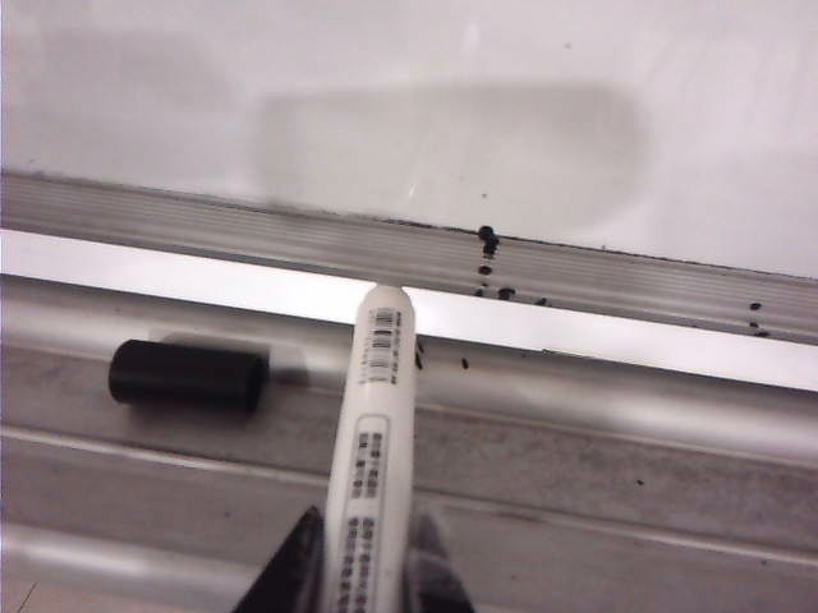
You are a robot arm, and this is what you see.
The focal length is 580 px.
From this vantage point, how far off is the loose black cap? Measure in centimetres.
about 13.5 cm
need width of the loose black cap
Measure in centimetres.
about 1.4 cm
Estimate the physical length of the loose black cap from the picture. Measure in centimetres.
about 3.5 cm
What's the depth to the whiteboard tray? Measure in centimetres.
about 13.9 cm
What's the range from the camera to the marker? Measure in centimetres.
about 10.7 cm
